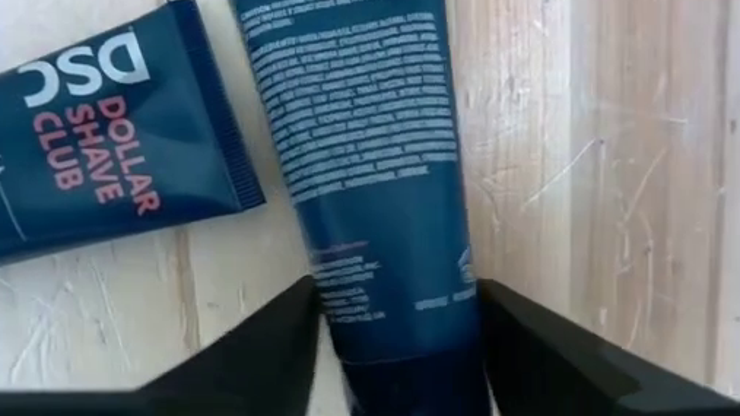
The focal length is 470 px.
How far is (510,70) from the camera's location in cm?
10.5

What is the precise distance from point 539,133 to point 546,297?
0.038 m

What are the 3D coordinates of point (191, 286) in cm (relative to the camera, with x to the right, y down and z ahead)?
(-4.2, 1.8, 10.9)

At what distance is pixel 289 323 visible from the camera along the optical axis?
7.9 cm

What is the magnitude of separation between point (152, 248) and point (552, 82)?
9.7cm

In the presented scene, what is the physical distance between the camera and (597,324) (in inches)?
4.46

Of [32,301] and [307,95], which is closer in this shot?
[307,95]

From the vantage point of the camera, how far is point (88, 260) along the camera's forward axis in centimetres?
10.7

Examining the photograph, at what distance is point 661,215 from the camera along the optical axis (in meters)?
0.110

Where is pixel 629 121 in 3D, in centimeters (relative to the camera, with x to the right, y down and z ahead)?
(5.8, -1.9, 10.7)

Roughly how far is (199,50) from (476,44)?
2.31 inches

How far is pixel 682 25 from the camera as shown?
0.344ft

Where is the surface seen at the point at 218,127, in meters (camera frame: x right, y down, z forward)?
(-0.031, -0.017, 0.097)

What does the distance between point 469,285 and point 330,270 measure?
0.082ft

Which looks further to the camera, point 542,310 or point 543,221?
point 543,221

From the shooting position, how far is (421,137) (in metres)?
0.081

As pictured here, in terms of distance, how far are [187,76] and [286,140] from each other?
0.031 m

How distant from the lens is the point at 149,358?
0.111 m

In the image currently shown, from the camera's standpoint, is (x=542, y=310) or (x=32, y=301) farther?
(x=32, y=301)

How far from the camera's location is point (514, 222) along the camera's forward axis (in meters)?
0.109
